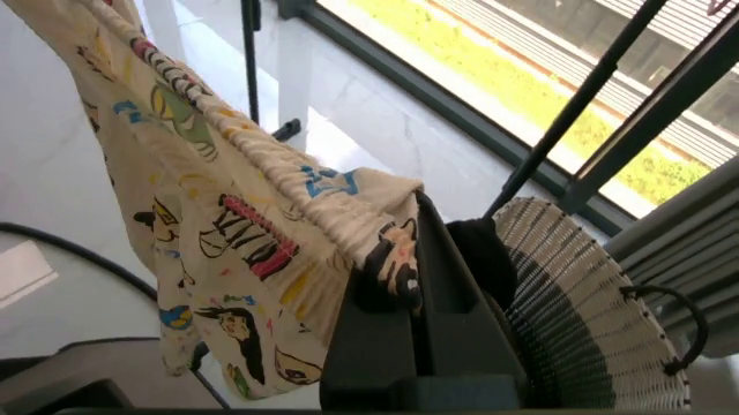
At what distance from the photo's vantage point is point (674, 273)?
3.161ft

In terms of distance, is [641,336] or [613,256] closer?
[641,336]

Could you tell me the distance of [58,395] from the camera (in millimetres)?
576

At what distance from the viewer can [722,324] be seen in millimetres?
963

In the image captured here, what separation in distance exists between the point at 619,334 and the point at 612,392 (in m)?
0.111

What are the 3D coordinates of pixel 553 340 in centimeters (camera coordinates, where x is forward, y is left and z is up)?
(80.0, -40.5, -28.8)

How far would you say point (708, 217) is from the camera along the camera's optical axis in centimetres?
87.8

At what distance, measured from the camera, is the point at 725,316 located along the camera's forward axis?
0.950 metres

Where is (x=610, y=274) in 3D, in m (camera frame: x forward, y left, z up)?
(0.691, -0.456, -0.126)

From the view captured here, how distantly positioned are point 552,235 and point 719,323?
0.638 m

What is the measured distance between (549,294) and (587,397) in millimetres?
210

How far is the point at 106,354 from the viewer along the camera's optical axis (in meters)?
0.635

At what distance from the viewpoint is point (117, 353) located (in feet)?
2.100

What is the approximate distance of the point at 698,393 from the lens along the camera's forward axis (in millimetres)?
990

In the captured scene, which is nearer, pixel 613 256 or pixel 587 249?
pixel 587 249

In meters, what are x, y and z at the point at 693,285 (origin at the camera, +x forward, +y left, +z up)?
(0.951, -0.847, -0.201)

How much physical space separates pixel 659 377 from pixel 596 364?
117 millimetres

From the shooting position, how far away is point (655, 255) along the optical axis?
3.226ft

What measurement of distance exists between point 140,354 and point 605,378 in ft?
2.833

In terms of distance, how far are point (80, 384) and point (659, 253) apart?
4.290 feet
